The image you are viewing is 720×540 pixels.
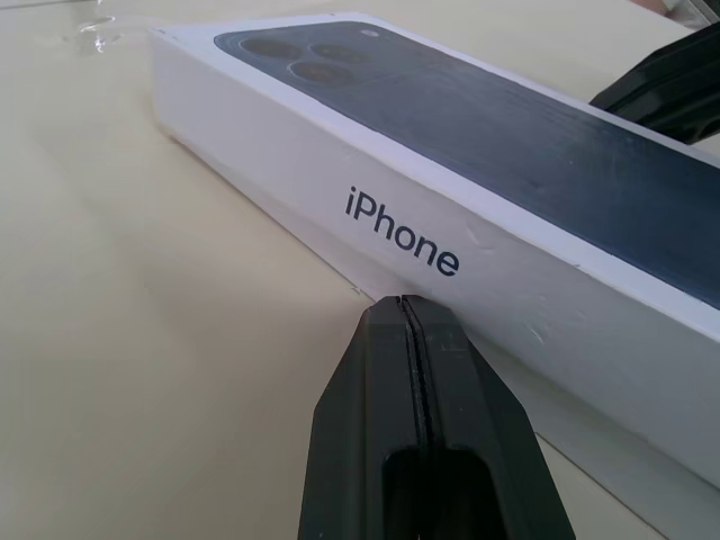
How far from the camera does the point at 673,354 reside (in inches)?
2.68

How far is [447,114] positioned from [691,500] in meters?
0.096

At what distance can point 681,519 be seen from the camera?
0.083m

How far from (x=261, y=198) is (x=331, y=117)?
3.8cm

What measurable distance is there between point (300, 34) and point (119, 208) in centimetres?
8.1

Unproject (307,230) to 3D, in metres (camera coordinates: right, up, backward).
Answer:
(-0.014, 0.011, -0.118)

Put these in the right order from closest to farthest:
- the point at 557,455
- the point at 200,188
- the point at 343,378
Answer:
1. the point at 343,378
2. the point at 557,455
3. the point at 200,188

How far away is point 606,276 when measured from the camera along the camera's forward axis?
0.232ft

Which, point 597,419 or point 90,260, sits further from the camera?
point 90,260

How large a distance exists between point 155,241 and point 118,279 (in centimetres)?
1.4

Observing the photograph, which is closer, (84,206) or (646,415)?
(646,415)

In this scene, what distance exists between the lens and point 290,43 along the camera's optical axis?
0.136 meters

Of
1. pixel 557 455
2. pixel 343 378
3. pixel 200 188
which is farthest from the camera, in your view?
pixel 200 188

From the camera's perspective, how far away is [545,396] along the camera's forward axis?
0.284 ft

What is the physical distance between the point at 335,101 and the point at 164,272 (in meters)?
0.059

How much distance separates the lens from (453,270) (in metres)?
0.086

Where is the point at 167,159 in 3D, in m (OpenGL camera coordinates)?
(-0.061, 0.036, -0.139)

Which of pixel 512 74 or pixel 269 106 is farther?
pixel 512 74

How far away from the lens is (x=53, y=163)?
0.420ft

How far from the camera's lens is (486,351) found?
0.296 feet

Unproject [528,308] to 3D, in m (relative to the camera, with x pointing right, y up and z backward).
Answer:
(0.030, -0.006, -0.079)

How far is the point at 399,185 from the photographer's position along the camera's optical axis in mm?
86
